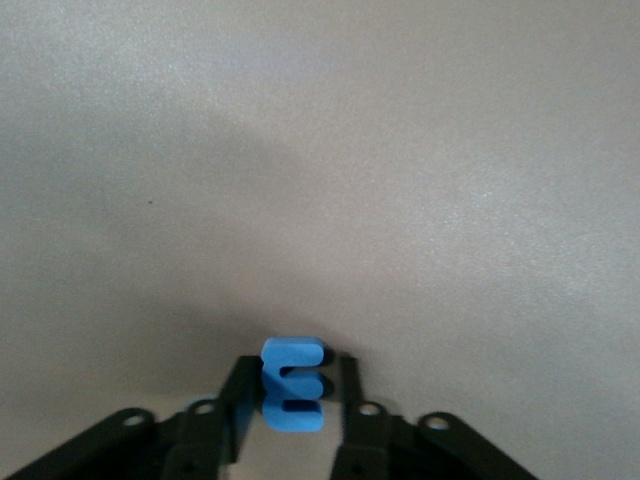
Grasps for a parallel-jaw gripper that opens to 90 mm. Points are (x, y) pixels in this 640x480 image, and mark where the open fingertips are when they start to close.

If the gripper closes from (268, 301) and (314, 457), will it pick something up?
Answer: Yes

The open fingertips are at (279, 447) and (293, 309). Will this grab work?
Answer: Yes

